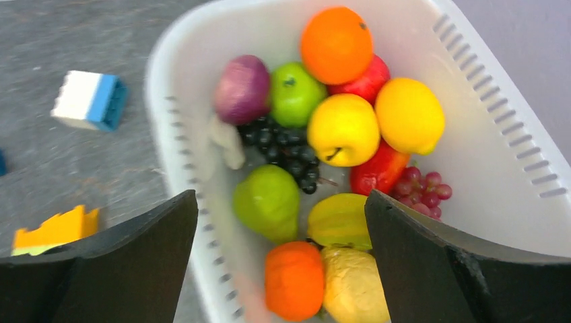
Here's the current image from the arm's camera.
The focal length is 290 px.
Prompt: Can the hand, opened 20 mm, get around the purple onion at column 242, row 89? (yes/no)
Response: no

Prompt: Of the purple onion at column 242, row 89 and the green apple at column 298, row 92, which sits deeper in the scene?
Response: the green apple

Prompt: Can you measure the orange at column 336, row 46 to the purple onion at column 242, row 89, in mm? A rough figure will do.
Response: approximately 100 mm

